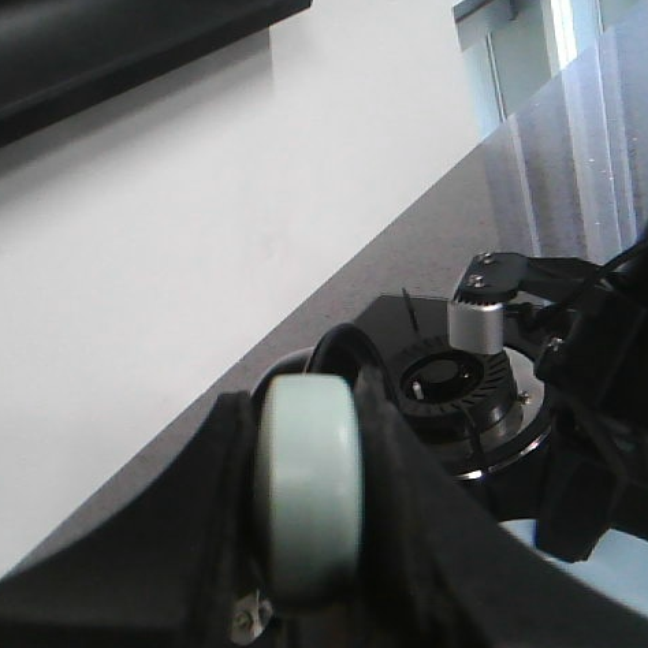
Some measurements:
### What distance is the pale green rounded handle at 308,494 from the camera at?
approx. 8.9 cm

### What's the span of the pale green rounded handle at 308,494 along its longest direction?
approx. 3.4 cm

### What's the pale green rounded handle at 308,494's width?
approx. 1.5 cm

